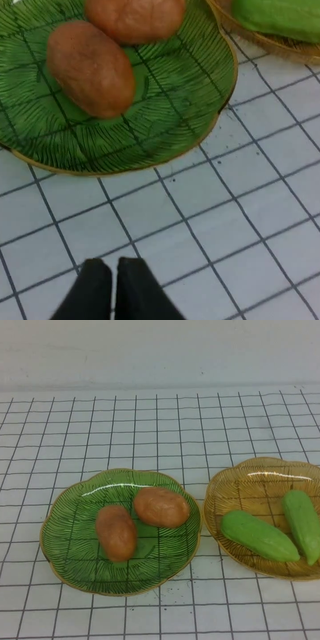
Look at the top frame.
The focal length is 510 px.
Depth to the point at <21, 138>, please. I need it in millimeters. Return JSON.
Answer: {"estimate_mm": 424}
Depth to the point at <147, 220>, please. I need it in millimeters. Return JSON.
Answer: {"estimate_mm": 411}
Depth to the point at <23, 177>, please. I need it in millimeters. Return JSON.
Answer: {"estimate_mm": 412}
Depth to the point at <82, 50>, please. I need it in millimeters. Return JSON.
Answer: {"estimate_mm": 404}
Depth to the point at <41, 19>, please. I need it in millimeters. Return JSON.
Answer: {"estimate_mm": 490}
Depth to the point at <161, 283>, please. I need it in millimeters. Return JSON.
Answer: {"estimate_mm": 387}
